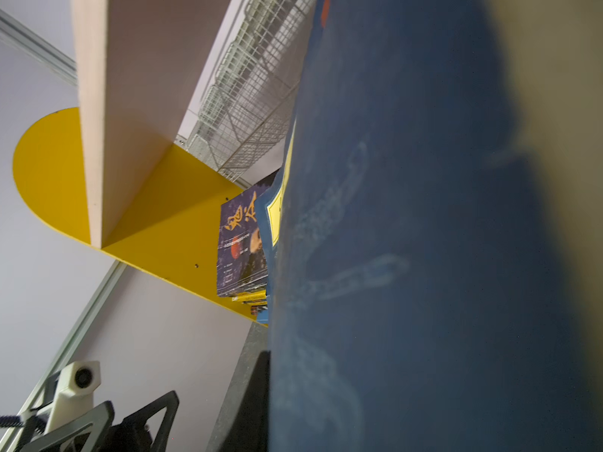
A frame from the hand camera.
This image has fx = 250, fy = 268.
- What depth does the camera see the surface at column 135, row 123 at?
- 6.8 inches.
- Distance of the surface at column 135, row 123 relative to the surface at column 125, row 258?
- 9.1 inches.
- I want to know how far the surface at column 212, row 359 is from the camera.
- 28.0 inches.
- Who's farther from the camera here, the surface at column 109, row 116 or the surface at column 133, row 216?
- The surface at column 133, row 216.
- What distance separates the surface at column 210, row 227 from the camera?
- 16.6 inches.
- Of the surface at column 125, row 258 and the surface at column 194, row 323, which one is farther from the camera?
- The surface at column 194, row 323.
